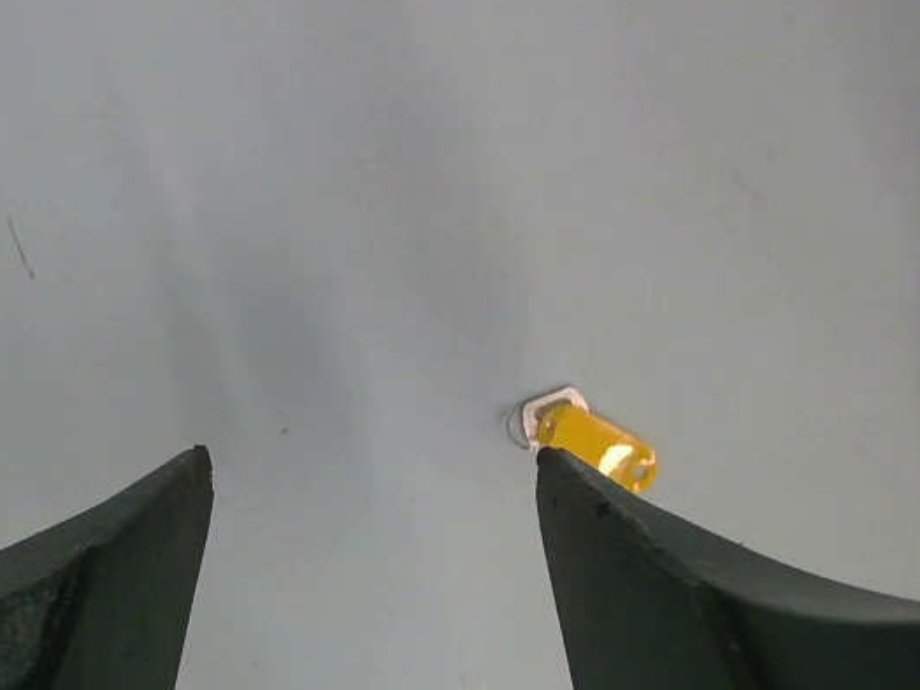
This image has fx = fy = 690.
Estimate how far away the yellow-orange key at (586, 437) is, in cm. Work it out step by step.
True size ≈ 4.9 cm
Opposite edges: (538, 414), (656, 472)
Size in the image = √((656 − 538)² + (472 − 414)²) = 131 px
Distance = focal length × true size ÷ size in the image = 690 × 4.9 ÷ 131 = 25.8 cm
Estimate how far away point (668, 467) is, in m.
0.251
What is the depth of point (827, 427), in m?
0.246
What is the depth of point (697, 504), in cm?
25.2
